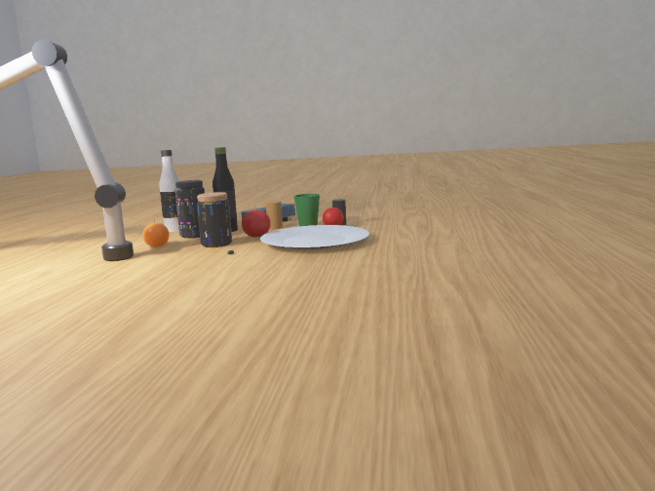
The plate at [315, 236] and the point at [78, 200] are 1.6 meters apart.
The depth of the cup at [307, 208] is 1.5 meters.
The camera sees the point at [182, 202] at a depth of 1.4 meters.
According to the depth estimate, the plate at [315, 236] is 1.3 meters from the camera.
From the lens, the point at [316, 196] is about 1.5 meters away.
